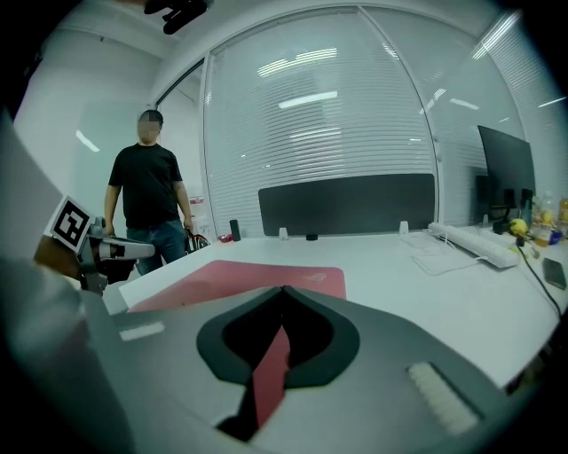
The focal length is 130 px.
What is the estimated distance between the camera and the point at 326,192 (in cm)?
52.7

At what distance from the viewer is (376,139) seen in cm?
44.3

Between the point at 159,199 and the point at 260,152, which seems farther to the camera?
the point at 159,199

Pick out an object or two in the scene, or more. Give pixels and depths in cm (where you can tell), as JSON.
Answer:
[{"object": "mat", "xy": [258, 273], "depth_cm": 34.5}, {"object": "person", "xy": [148, 205]}]

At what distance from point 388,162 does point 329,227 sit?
37.5 cm

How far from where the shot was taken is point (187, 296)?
0.827 feet

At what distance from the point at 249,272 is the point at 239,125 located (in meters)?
0.739

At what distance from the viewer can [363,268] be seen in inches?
11.84

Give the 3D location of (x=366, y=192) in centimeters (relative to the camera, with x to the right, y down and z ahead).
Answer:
(32.2, -11.5, 47.5)

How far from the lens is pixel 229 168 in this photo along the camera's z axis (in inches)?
27.31

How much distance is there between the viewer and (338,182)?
0.503 meters

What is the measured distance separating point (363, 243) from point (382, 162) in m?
0.346

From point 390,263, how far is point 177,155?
8.254 ft

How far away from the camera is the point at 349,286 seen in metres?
0.248

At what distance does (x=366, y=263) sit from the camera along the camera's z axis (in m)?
0.318

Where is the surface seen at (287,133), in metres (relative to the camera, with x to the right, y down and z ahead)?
(0.018, -0.412, 0.557)

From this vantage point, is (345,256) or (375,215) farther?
(375,215)

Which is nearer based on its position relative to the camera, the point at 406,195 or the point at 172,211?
the point at 406,195
